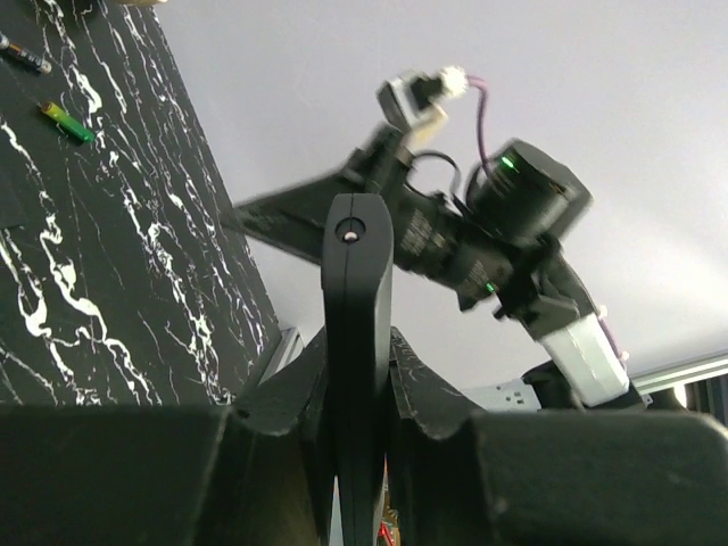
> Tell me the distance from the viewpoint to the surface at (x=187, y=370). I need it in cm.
~43.6 centimetres
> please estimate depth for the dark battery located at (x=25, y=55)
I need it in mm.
~333 millimetres
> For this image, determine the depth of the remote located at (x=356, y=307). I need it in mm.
~77 millimetres
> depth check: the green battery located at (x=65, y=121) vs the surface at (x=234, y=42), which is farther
the surface at (x=234, y=42)
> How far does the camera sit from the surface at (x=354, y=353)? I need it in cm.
~8.2 centimetres
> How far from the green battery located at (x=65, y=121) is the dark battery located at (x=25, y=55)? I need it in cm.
~5.0 centimetres
